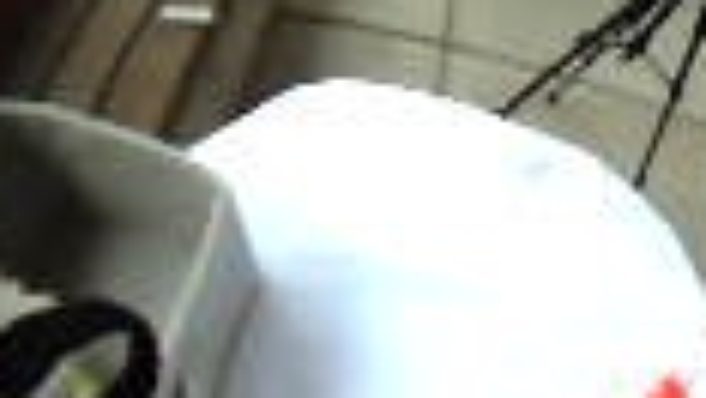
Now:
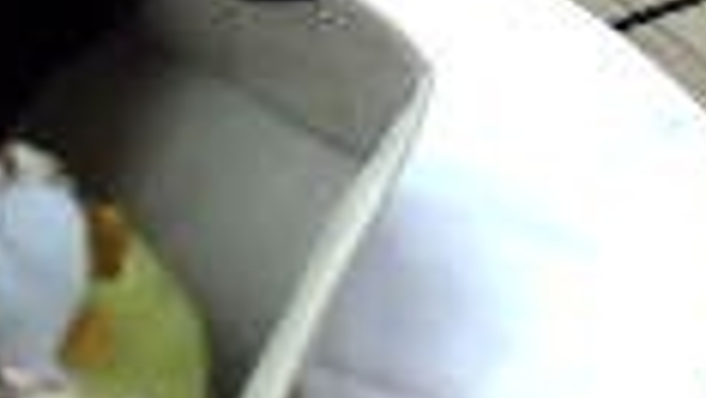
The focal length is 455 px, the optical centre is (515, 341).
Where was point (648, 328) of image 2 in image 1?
[558, 349]
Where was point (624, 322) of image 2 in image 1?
[529, 348]
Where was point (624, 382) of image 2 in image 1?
out of view
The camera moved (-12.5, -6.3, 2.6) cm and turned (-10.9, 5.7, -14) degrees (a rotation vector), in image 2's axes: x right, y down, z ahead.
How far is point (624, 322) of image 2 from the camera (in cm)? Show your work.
Match in image 1: (529, 348)
Lens distortion: small
Without the rotation = (529, 348) rotated by (10.9, -5.7, 14) degrees = (492, 259)
Disparity in x = 492 - 624 = -132 px
Pixels from centre = 492 - 515 = -23 px
Depth = (focal length * move right - pixels from centre * move ahead) / disparity = (455 * (-12.5) - (-23) * 2.6) / (-132) = (-5687.5 - (-59.8)) / (-132) = -5627.7 / (-132) = 42.6 cm
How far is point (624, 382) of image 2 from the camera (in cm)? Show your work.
Match in image 1: out of view, so can't triangulate
Depth ≈ 42.7 cm
